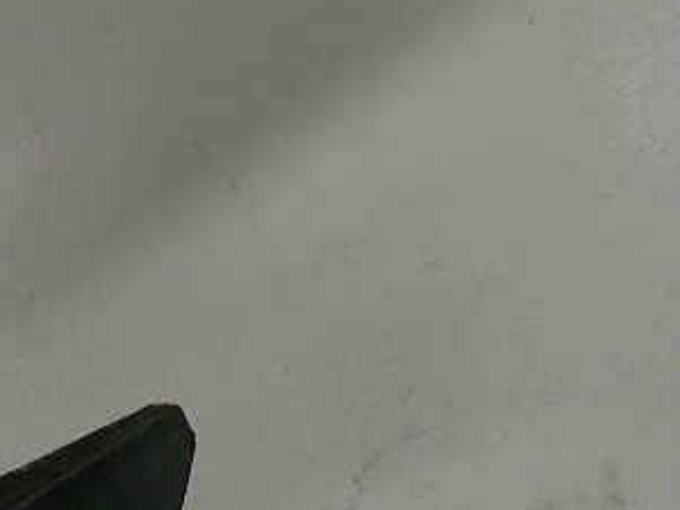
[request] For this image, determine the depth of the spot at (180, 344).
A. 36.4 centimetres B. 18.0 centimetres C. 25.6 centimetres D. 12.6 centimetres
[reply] A
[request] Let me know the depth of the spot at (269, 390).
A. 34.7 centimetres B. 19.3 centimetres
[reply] A
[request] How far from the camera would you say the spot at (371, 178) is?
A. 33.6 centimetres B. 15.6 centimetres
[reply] A
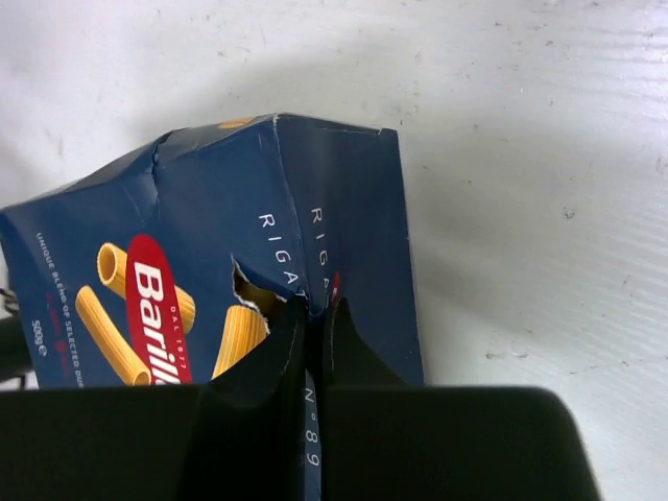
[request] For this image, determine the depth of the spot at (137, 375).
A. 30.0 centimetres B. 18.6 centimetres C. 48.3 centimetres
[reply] B
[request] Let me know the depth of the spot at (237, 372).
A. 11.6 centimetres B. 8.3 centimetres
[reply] B
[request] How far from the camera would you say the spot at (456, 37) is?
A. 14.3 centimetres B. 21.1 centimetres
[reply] A
